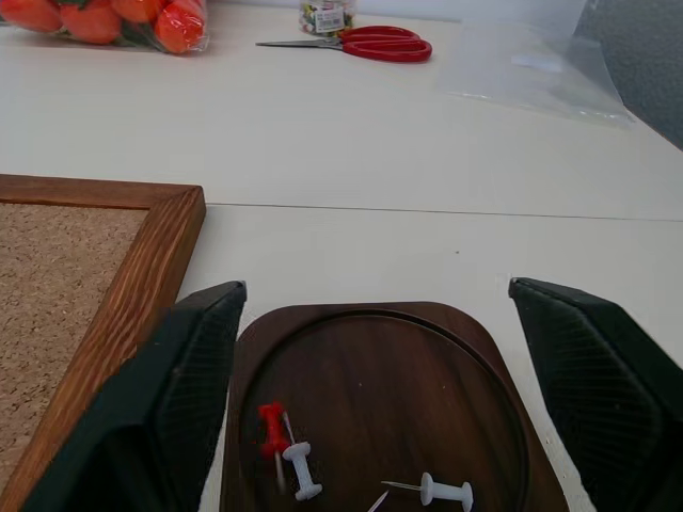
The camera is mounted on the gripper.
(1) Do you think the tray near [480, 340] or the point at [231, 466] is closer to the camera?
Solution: The point at [231, 466].
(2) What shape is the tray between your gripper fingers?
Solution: Squarish with rounded corners
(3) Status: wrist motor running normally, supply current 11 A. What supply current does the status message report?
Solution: The reported supply current is 11 A.
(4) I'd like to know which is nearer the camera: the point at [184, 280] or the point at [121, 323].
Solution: The point at [121, 323].
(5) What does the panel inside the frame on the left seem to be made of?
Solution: It seems to be made of cork.
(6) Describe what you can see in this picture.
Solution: Between two dark gripper fingers, a dark brown wooden tray holding red and white push pins sits on a white table, with a framed cork board to the left and red-handled scissors, a bag of tomatoes, a small container and a clear plastic bag further back.
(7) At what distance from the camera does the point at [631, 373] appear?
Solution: 6.2 cm.
